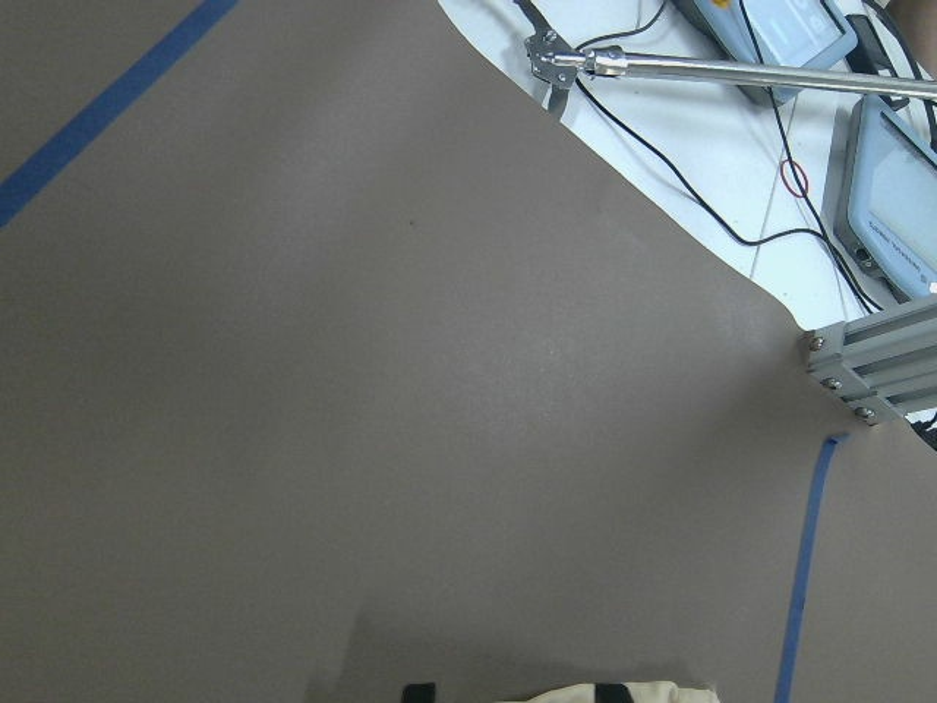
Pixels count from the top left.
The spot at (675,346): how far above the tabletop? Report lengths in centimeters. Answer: roughly 0.0 cm
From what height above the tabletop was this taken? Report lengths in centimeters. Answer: roughly 25.4 cm
